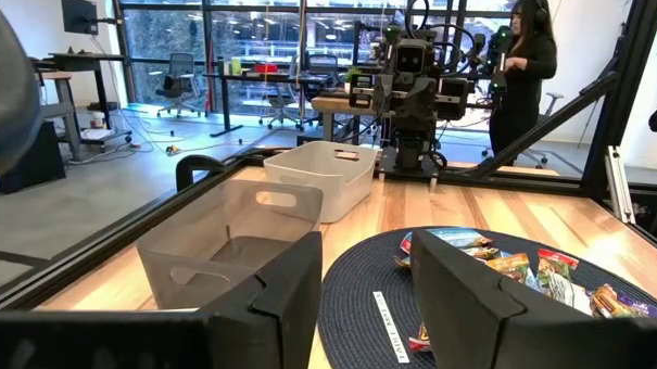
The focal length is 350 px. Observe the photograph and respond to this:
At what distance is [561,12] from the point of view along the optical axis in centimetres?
343.7

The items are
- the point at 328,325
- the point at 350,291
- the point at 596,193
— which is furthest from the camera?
the point at 596,193

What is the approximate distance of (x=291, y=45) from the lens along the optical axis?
419.8 centimetres

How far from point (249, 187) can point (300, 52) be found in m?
3.873

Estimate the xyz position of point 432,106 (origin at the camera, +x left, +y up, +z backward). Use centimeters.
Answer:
(-16.6, 12.4, -55.7)

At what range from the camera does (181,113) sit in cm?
511.1

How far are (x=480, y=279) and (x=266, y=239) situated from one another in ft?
1.436

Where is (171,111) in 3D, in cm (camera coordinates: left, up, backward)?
(225.5, 105.0, -508.0)

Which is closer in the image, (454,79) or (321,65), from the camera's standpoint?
(454,79)

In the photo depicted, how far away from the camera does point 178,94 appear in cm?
480.0

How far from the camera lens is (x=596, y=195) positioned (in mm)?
674

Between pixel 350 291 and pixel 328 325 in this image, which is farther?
pixel 350 291

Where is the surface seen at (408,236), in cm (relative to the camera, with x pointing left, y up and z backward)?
(-11.6, -7.4, -50.5)

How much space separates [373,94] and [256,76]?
12.522 ft

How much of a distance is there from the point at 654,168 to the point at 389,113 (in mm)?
4161

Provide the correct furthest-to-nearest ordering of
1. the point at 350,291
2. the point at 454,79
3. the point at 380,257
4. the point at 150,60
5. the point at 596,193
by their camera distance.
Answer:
the point at 150,60 → the point at 596,193 → the point at 454,79 → the point at 380,257 → the point at 350,291

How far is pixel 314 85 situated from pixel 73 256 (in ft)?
11.218

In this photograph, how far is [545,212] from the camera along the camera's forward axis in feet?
2.029

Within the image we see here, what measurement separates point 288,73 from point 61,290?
397.6 cm

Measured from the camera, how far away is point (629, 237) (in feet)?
1.761

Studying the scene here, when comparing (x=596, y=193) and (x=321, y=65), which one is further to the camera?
(x=321, y=65)

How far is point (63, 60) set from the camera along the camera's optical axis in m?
3.339

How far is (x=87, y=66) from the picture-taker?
3.568 metres
